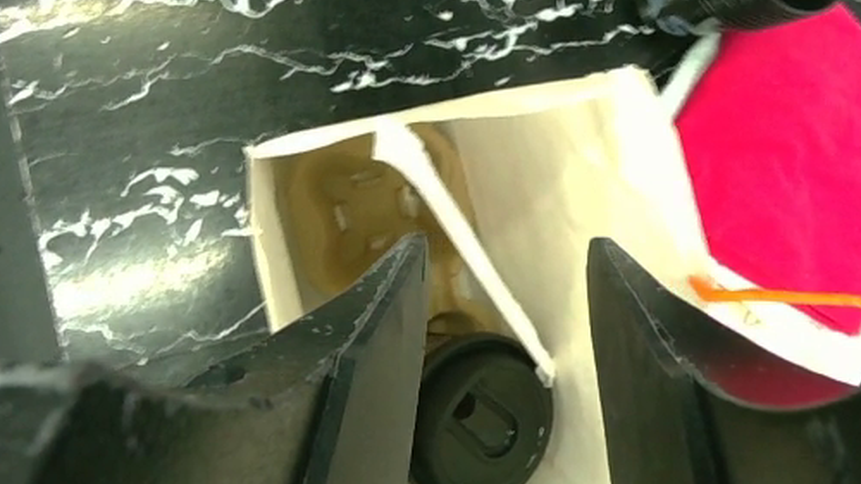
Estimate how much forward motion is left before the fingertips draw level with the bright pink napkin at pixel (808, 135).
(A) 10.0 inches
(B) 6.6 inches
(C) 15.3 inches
(A)
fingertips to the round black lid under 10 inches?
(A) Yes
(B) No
(A)
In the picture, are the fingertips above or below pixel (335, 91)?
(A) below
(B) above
(A)
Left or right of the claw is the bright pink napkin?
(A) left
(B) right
(B)
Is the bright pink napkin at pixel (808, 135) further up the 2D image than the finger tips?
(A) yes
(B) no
(A)
